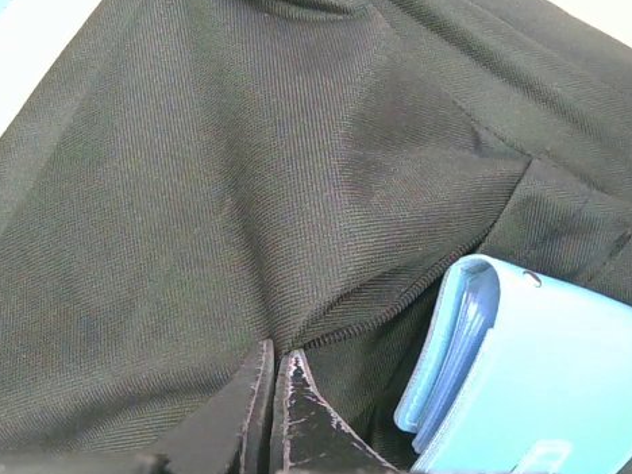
Q: please estimate depth for the spot at pixel x=570, y=277
A: Approximately 192 mm.
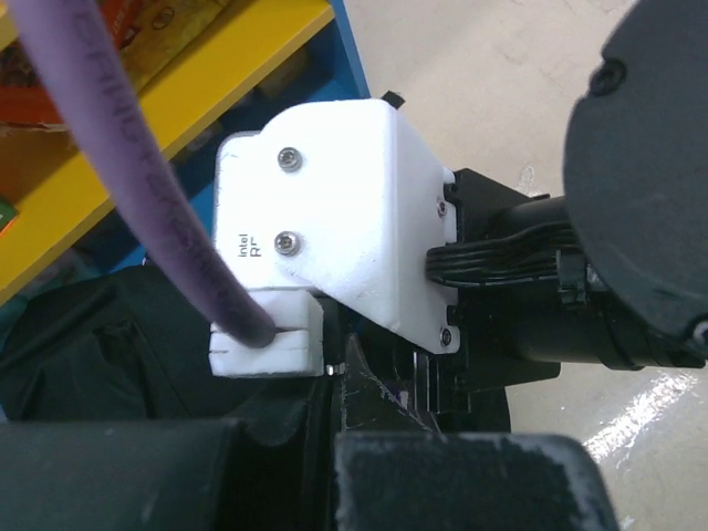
Q: please estimate depth for the spot at pixel x=451, y=387
A: Approximately 137 mm.
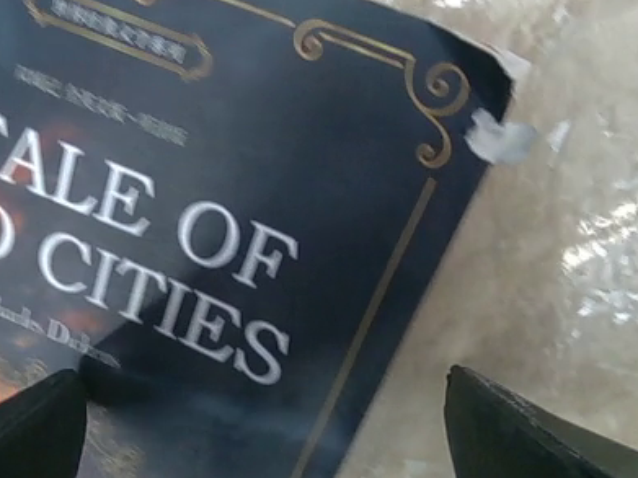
Q: please estimate depth for the spot at pixel x=260, y=87
A: Approximately 135 mm.
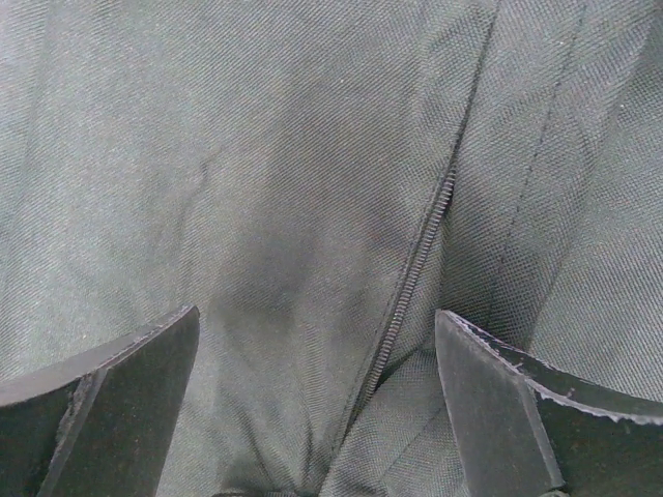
Q: please estimate depth for the spot at pixel x=218, y=313
A: Approximately 168 mm.
